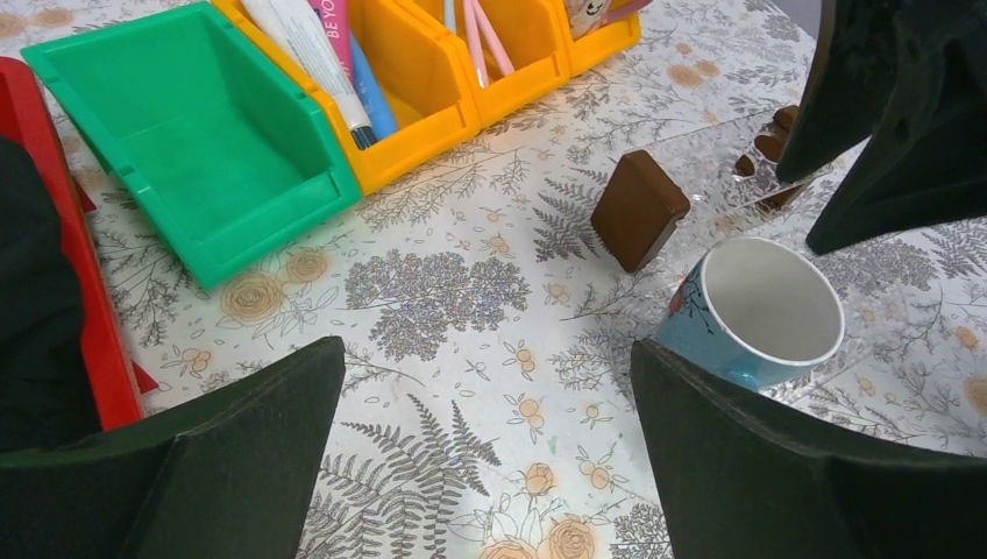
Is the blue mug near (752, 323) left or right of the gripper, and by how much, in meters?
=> 0.166 meters to the right.
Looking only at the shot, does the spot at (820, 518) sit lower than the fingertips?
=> Yes.
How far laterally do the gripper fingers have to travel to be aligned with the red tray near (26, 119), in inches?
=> 10.5 inches to the left.
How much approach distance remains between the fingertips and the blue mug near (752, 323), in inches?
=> ~4.1 inches.
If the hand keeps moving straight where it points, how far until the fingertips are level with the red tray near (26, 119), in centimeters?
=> ~17.2 centimeters.
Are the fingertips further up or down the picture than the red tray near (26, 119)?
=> Down.
